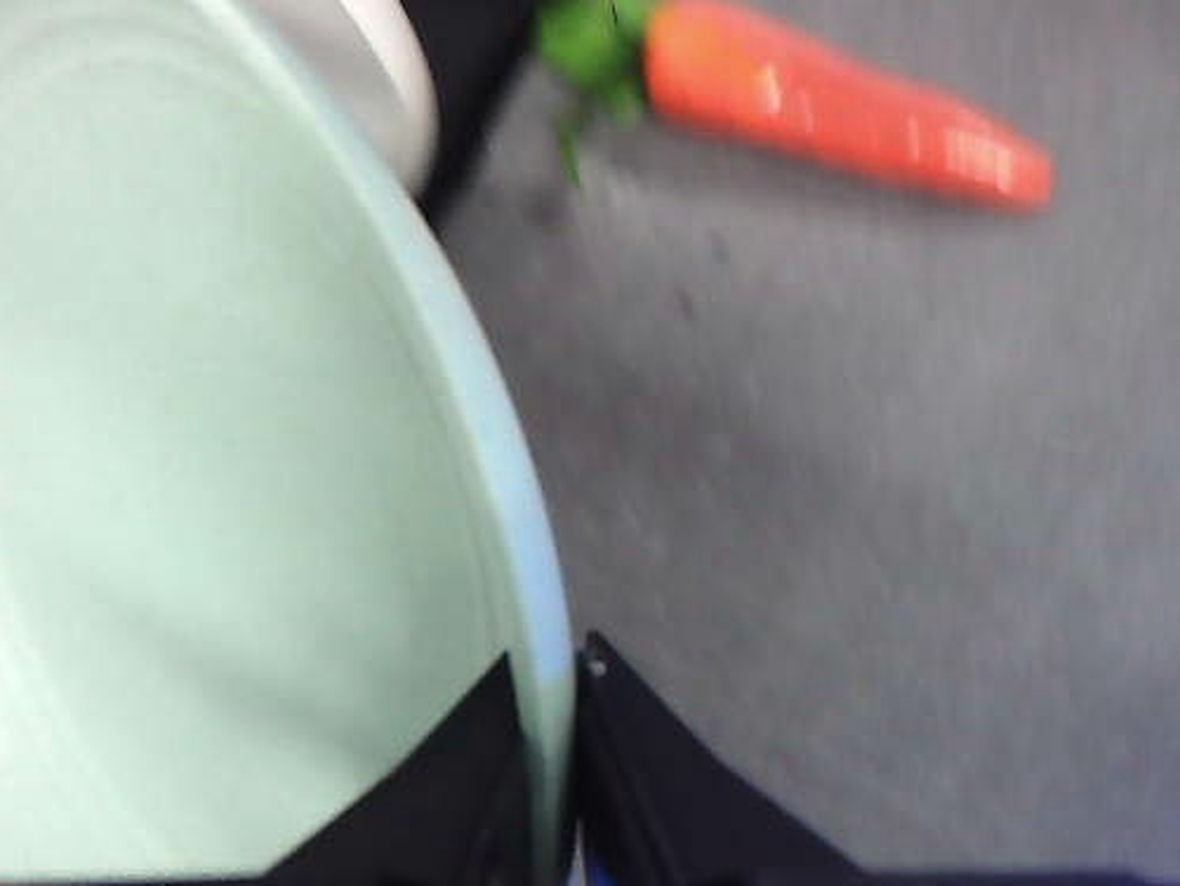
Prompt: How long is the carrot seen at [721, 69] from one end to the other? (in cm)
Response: Measured end to end, the carrot seen at [721, 69] is approximately 18.9 centimetres.

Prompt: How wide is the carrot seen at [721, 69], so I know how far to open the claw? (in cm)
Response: Width-wise, the carrot seen at [721, 69] comes in at 3.8 centimetres.

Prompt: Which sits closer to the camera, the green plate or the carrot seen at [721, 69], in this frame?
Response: Looking at the green plate and the carrot seen at [721, 69], the camera sits closer to the green plate.

